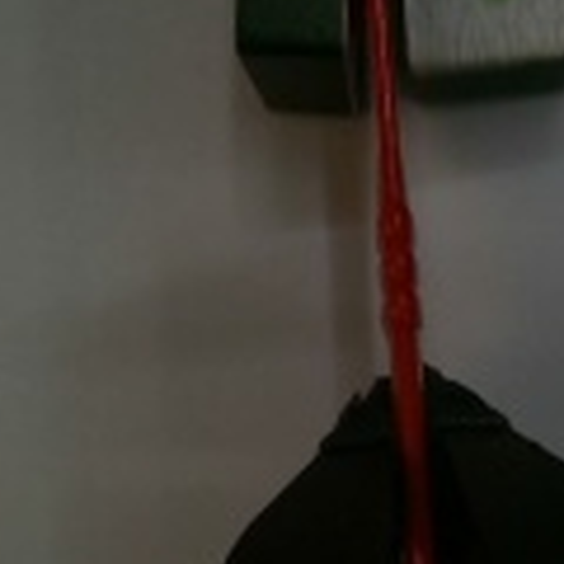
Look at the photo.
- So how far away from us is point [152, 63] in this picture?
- Approx. 19.2 centimeters.
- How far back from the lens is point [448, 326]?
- Approx. 16.7 centimeters.
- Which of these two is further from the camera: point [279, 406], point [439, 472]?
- Point [279, 406].
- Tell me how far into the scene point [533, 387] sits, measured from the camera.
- Approx. 16.0 centimeters.
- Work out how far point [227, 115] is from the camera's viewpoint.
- Approx. 18.5 centimeters.
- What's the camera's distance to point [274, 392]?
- Approx. 17.7 centimeters.
